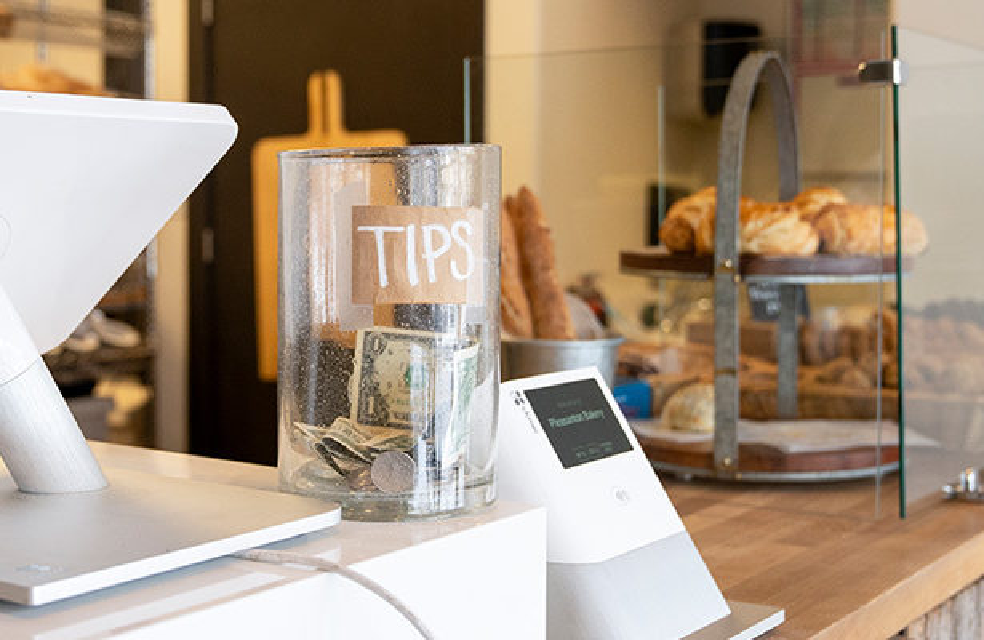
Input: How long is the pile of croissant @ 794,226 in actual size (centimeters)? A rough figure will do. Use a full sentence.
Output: Along its longest axis, the pile of croissant @ 794,226 measures 30 cm.
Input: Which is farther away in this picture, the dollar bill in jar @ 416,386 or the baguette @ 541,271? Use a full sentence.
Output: Between the dollar bill in jar @ 416,386 and the baguette @ 541,271, the more distant from the lens is the baguette.
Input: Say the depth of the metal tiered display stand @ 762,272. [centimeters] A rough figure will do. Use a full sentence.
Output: The camera sees the metal tiered display stand @ 762,272 at a depth of 227 cm.
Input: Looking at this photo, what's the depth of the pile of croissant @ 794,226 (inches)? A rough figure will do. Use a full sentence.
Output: The pile of croissant @ 794,226 appears at a camera distance of 89 in.
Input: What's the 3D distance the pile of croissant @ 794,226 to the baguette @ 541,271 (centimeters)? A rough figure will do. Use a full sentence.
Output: Between the pile of croissant @ 794,226 and the baguette @ 541,271, the distance is 29 cm.
